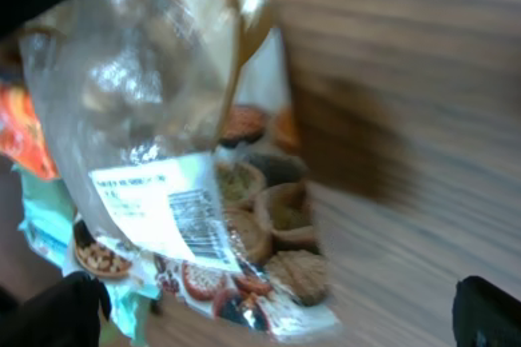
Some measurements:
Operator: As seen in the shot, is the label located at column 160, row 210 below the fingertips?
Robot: no
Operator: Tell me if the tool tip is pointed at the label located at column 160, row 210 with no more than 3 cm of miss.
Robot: no
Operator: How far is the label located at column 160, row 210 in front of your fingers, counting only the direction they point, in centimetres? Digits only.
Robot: 6.2
